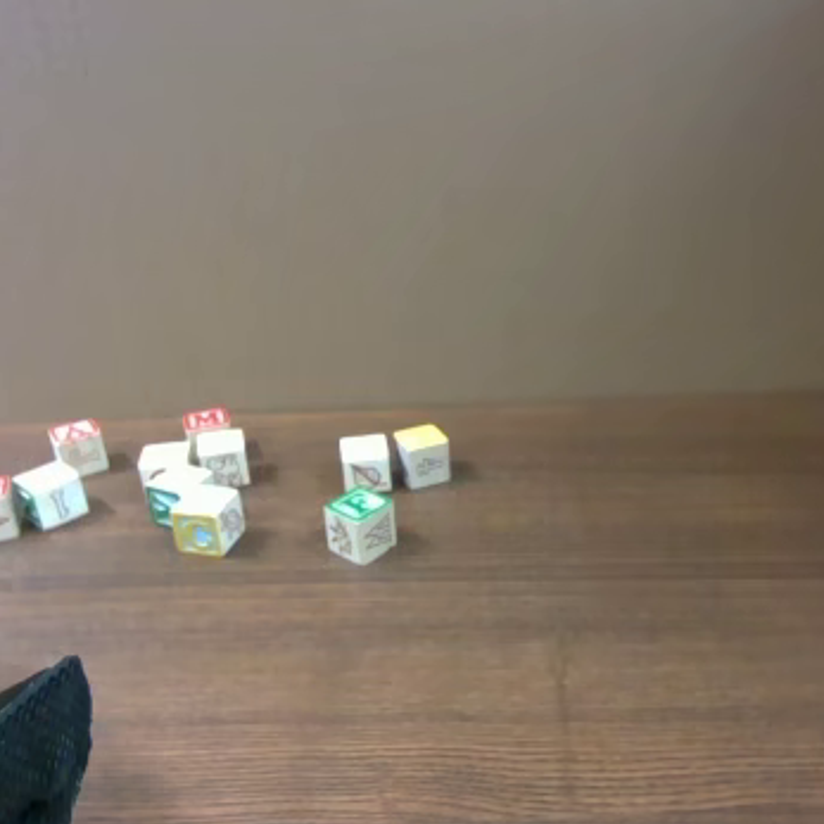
Query: In this photo, which edge of the pale cube at pixel (48, 487) faces toward the pale block at pixel (359, 514): left or right?
Result: Right.
Query: To close the gap between the pale block at pixel (359, 514) and the pale cube at pixel (48, 487) by moving only the pale cube at pixel (48, 487), which way should the arm slide it in the image, left or right?
Result: Right.
